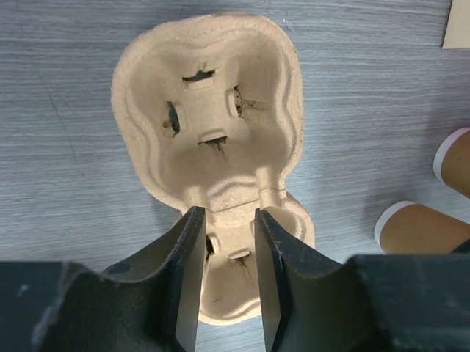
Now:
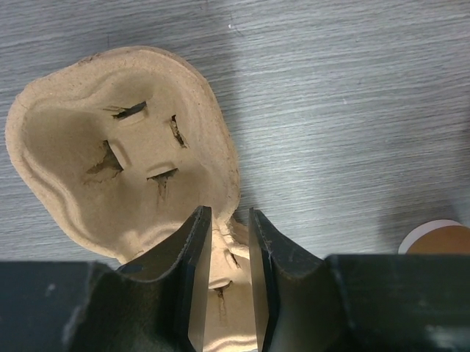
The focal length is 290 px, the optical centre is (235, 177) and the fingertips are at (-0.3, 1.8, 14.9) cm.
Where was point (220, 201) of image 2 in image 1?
[284, 158]
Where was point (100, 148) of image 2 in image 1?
[166, 107]
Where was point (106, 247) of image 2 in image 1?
[176, 197]
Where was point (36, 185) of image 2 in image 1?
[129, 127]
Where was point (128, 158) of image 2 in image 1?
[187, 120]
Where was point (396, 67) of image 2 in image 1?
[391, 75]
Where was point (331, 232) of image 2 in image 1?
[329, 209]
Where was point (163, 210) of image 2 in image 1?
[228, 166]
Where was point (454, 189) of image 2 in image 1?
[416, 176]
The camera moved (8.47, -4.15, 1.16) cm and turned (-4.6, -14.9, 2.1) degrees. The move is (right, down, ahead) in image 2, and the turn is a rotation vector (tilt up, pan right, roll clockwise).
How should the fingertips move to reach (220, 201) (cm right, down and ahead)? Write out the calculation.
Match in image 1: (284, 158)
Lens distortion: small
Without the rotation = (284, 158) rotated by (4.6, 14.9, -2.1) degrees = (367, 128)
Disparity in x = 367 − 220 = 147 px
Pixels from centre = 367 − 235 = 132 px
Depth = (focal length × move right − pixels from centre × move ahead) ÷ disparity = (290 × 8.47 − 132 × 1.16) ÷ 147 = (2456.3 − 153.12) ÷ 147 = 2303.18 ÷ 147 = 15.7 cm
Right of the camera = (x − centre x) × depth ÷ focal length = (220 − 235) × 15.7 ÷ 290 = -0.8 cm
Down from the camera = (y − centre y) × depth ÷ focal length = (201 − 177) × 15.7 ÷ 290 = 1.3 cm
From the fingertips = (right, down, depth) − fingertips = (-0.8, 1.3, 15.7) − (-0.3, 1.8, 14.9) = (-0.5, -0.5, 0.8) cm
Would the fingertips close on that exact spot? maybe
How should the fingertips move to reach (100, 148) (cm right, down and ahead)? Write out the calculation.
Match in image 1: (166, 107)
Lens distortion: small
Without the rotation = (166, 107) rotated by (4.6, 14.9, -2.1) degrees = (239, 85)
Disparity in x = 239 − 100 = 139 px
Pixels from centre = 239 − 235 = 4 px
Depth = (focal length × move right − pixels from centre × move ahead) ÷ disparity = (290 × 8.47 − 4 × 1.16) ÷ 139 = (2456.3 − 4.64) ÷ 139 = 2451.66 ÷ 139 = 17.6 cm
Right of the camera ≈ -8.4 cm
Down from the camera ≈ -1.8 cm
From the fingertips = (right, down, depth) − fingertips = (-8.4, -1.8, 17.6) − (-0.3, 1.8, 14.9) = (-8.1, -3.6, 2.7) cm
Would the fingertips close on that exact spot? no
